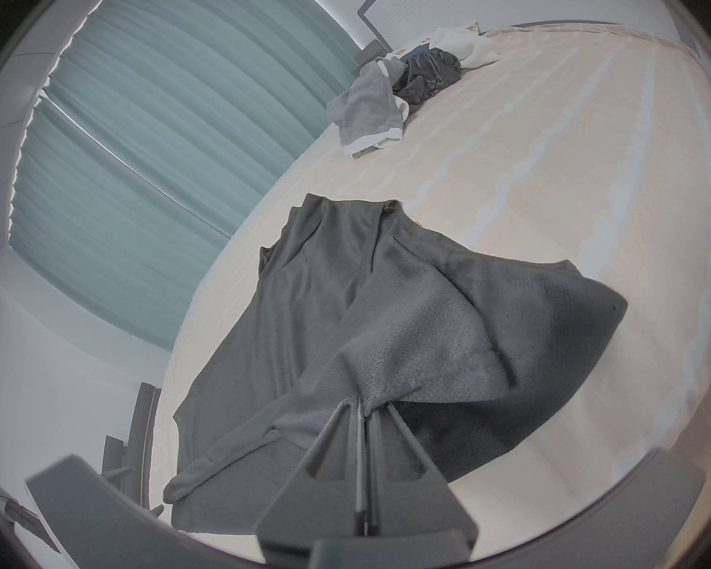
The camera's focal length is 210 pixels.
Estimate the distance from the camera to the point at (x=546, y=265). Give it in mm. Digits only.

88

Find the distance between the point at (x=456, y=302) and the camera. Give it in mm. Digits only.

102

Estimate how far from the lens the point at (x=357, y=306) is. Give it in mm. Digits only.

147

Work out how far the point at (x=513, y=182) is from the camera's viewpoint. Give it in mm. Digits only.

127

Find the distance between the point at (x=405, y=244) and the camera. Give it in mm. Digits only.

157

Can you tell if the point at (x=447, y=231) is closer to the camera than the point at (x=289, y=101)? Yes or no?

yes

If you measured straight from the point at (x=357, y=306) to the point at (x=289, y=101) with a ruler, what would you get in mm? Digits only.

1655

